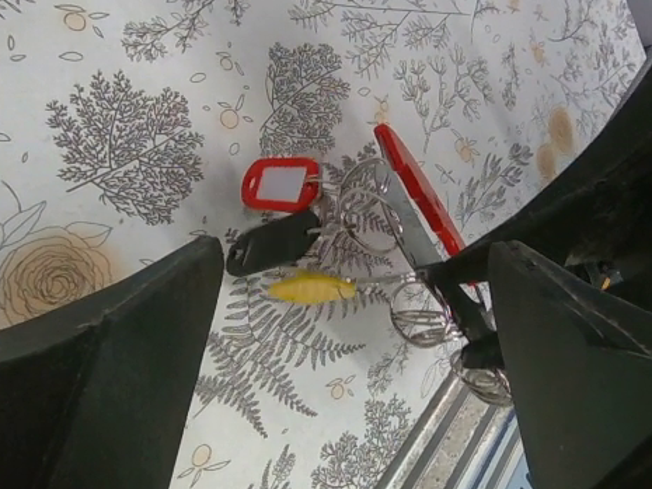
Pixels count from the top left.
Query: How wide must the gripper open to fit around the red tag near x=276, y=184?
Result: Approximately 2.3 cm.
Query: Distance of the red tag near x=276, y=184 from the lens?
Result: Maybe 23.2 cm.
